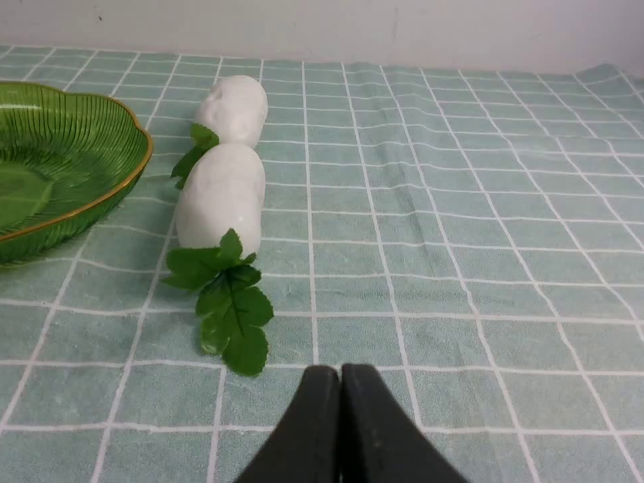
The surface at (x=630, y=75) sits 0.749 m from the camera.
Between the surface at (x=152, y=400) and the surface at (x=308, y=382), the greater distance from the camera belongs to the surface at (x=152, y=400).
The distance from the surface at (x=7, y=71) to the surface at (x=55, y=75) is 0.052 m.
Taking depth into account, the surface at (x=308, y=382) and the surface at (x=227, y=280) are 0.231 m apart.
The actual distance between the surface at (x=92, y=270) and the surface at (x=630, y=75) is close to 0.676 m.
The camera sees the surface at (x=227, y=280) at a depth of 0.332 m.
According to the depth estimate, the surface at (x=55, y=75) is 0.646 m from the camera.
